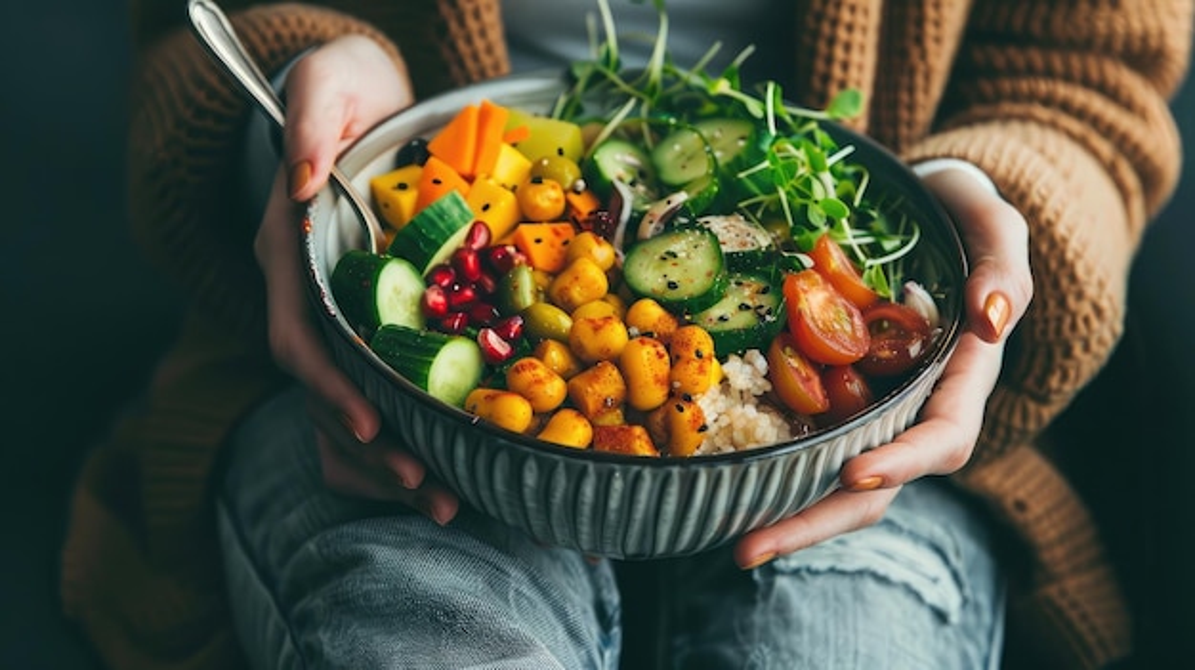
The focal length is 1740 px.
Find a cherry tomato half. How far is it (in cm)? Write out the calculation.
Location: (823, 319)
Edge pixels: (791, 275), (854, 361)
Size in the image = √((854 - 791)² + (361 - 275)²) = 107 px
Physical size ≈ 3.4 cm
Depth = focal length · physical size / size in the image = 1740 · 3.4 / 107 = 55.3 cm
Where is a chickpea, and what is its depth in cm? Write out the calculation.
Location: (646, 373)
Edge pixels: (642, 336), (649, 409)
Size in the image = √((649 - 642)² + (409 - 336)²) = 73 px
Physical size ≈ 2.2 cm
Depth = focal length · physical size / size in the image = 1740 · 2.2 / 73 = 52.4 cm
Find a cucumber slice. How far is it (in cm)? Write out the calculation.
Location: (432, 361)
Edge pixels: (373, 336), (480, 380)
Size in the image = √((480 - 373)² + (380 - 336)²) = 116 px
Physical size ≈ 3.5 cm
Depth = focal length · physical size / size in the image = 1740 · 3.5 / 116 = 52.5 cm
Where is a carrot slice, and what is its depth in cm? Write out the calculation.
Location: (487, 138)
Edge pixels: (478, 174), (495, 105)
Size in the image = √((495 - 478)² + (174 - 105)²) = 71 px
Physical size ≈ 2.4 cm
Depth = focal length · physical size / size in the image = 1740 · 2.4 / 71 = 58.8 cm
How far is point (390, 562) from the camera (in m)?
0.598
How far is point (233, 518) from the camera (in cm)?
68.1
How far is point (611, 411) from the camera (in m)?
0.534
